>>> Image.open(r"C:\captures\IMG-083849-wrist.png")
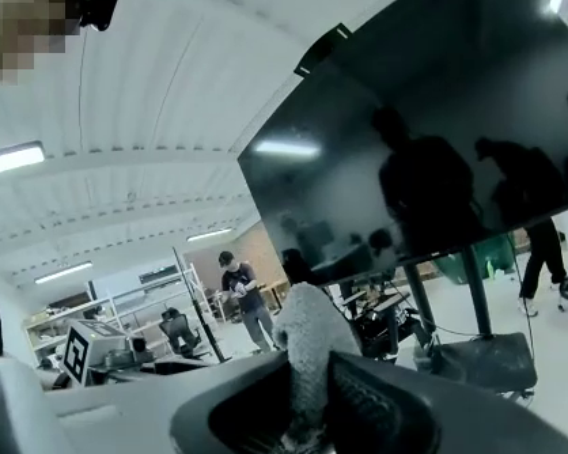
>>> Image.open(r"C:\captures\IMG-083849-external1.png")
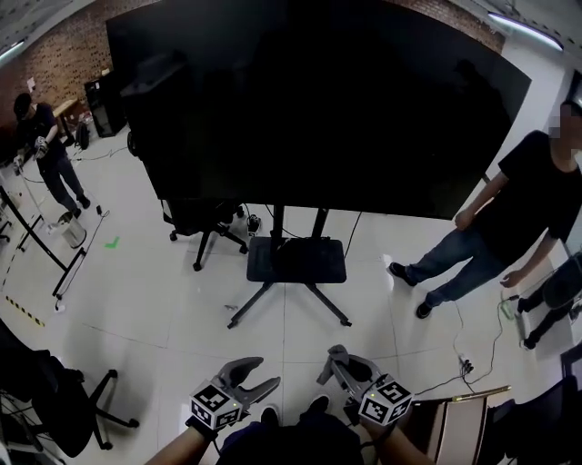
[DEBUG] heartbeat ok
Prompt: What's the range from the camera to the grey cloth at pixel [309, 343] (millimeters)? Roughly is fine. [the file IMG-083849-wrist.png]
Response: 87 millimeters.

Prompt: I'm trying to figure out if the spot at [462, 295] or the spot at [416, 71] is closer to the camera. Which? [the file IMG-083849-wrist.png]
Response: The spot at [416, 71].

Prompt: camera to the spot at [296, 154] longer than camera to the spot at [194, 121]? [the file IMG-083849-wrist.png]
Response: No.

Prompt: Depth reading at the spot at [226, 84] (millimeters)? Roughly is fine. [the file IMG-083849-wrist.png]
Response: 1867 millimeters.

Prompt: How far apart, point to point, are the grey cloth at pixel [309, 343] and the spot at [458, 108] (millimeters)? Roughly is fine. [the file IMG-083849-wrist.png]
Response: 597 millimeters.

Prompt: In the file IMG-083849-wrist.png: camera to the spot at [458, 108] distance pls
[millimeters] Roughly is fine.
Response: 359 millimeters.

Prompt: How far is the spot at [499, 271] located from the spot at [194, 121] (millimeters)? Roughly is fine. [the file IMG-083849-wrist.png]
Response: 3961 millimeters.

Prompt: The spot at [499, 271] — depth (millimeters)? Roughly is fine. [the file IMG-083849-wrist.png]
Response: 1634 millimeters.

